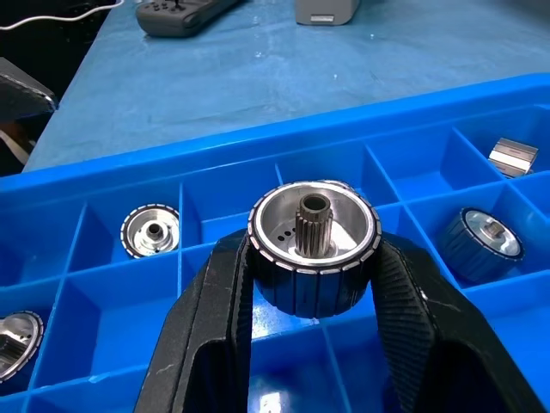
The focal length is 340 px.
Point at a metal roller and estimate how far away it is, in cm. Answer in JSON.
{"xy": [315, 232], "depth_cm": 8.3}
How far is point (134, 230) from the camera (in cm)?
18.0
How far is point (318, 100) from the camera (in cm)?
31.1
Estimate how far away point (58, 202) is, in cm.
18.2
